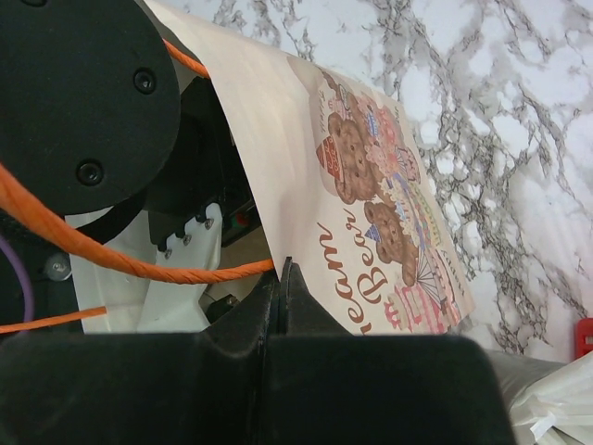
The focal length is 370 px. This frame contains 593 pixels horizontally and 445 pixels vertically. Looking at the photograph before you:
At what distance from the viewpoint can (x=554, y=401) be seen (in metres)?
0.220

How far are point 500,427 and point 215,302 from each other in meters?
0.155

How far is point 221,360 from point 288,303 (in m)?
0.058

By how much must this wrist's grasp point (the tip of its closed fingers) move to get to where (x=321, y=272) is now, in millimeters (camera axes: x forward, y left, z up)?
(20, -16, -2)

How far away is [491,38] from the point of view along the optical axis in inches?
18.70

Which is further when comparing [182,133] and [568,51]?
[568,51]

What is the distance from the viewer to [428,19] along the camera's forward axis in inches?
18.77

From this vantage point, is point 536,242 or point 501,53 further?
point 501,53

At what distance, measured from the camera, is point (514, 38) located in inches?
18.76

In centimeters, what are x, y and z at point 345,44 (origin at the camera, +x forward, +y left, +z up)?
(46.3, -5.9, 23.0)

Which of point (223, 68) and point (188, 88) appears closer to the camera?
point (223, 68)

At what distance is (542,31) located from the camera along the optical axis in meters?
0.481

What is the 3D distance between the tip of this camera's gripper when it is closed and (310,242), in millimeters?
26

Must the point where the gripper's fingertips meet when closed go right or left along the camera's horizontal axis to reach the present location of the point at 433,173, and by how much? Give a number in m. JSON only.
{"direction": "right", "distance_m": 0.165}

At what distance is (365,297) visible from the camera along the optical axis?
7.42 inches

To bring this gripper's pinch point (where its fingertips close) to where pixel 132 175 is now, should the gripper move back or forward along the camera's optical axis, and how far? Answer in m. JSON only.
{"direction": "back", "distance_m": 0.054}

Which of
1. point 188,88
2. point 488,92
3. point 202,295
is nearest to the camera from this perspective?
point 202,295

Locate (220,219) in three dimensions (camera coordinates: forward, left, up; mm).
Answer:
(179, 38, 3)

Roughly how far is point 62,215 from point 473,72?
1.665 ft

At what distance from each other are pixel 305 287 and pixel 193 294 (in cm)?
7.3

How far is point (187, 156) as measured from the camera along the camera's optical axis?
182 millimetres

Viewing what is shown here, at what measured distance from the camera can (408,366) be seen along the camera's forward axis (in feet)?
0.105

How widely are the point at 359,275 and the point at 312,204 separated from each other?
0.152 ft

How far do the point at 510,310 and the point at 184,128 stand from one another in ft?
1.280

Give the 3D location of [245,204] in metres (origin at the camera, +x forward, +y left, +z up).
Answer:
(0.176, 0.026, 0.010)

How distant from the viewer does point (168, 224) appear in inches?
8.11

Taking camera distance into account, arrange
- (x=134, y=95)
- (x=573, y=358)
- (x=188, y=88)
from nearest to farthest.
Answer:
(x=134, y=95), (x=188, y=88), (x=573, y=358)
